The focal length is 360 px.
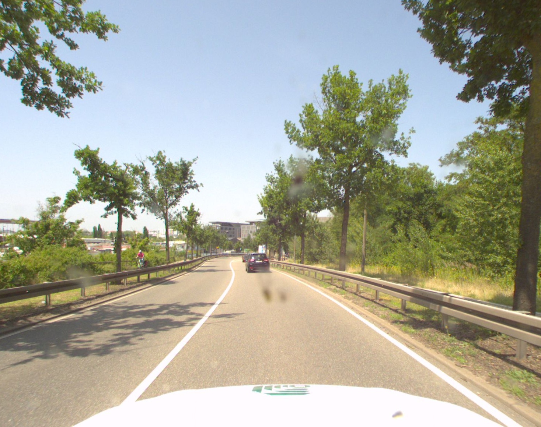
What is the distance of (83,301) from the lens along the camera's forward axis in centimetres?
1068

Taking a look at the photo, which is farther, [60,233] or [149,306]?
[60,233]

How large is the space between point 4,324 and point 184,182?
22.2 metres

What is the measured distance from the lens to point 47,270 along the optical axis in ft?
53.7

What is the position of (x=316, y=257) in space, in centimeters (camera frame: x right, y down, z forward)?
(611, 595, 4742)

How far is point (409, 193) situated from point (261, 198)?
56.0 feet

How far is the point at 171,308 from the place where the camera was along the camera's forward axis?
9801mm

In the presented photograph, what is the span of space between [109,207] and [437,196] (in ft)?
91.4

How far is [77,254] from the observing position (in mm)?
20648

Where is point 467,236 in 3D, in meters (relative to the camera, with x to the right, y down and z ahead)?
(10.34, 1.23, 18.58)

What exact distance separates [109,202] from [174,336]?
467 inches

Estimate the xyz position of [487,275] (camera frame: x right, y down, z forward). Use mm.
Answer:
(10699, 3012, 17234)

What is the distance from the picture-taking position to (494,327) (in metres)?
4.42

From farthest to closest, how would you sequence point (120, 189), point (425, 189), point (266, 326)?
1. point (425, 189)
2. point (120, 189)
3. point (266, 326)

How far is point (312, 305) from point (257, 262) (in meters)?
17.3

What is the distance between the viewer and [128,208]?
17.8 meters

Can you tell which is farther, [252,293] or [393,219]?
[393,219]

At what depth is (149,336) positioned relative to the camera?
6572 millimetres

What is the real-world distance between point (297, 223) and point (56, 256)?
1740cm

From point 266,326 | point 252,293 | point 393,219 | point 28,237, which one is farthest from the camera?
point 393,219

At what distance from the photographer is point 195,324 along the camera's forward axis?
7.59 meters

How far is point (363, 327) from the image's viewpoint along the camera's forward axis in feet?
23.0

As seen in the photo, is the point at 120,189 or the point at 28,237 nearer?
the point at 120,189
